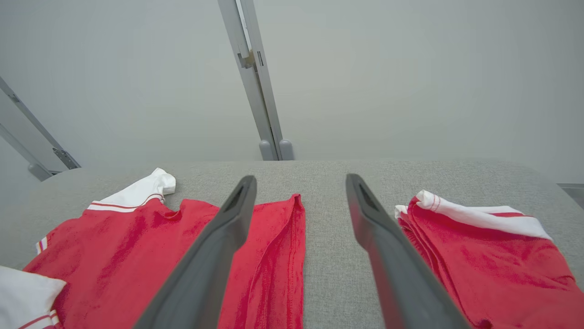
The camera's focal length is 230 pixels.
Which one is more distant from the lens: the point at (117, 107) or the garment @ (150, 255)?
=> The farther one is the point at (117, 107).
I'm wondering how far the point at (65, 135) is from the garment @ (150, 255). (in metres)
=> I'd say 1.04 metres.
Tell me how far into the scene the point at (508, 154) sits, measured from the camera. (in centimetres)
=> The camera is 60 centimetres from the point at (508, 154).
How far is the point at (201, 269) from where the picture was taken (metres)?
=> About 0.06 metres from the camera.
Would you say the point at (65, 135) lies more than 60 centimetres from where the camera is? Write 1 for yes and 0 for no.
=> 1
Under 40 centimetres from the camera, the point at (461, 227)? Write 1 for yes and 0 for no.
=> 1
